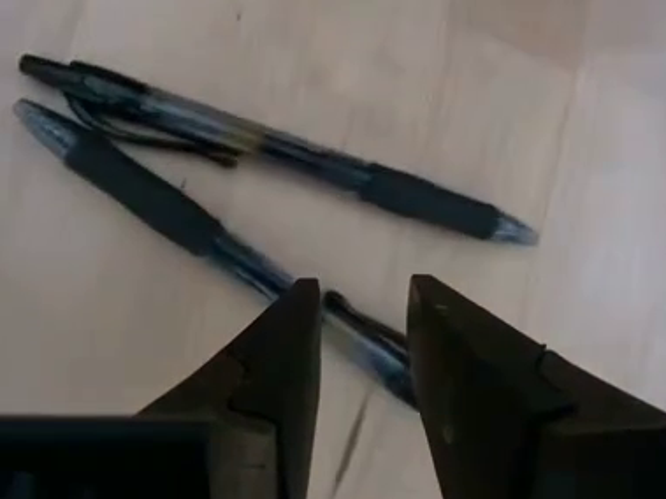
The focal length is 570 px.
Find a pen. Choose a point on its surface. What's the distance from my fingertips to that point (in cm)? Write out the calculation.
Where the fingertips would meet: pixel (351, 301), depth ≈ 11.0 cm
Pen: pixel (217, 134), depth ≈ 14.9 cm
Forward = object depth - fingertip depth = 14.9 - 11.0 = 3.9 cm
Right of the fingertips ≈ -3.1 cm
Down from the fingertips ≈ -3.7 cm
Straight-line distance = √(forward² + right² + down²) = √(3.9² + (-3.1)² + (-3.7)²) = 6.2 cm
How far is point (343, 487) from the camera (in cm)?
15.3
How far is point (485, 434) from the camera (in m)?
0.07
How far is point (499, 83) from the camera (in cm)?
17.5
